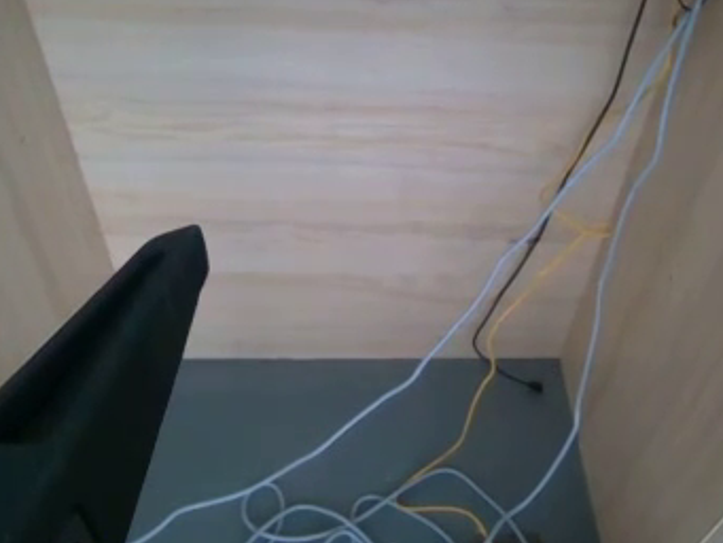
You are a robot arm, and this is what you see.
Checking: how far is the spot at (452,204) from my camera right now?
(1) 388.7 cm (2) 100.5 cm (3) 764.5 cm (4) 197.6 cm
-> 2
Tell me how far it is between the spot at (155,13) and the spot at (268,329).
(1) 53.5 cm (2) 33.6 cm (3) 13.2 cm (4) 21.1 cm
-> 1
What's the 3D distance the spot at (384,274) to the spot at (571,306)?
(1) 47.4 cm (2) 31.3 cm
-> 2
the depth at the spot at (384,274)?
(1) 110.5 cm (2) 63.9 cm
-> 1
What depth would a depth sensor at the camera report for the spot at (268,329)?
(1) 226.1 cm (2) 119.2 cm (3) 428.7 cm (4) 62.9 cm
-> 2
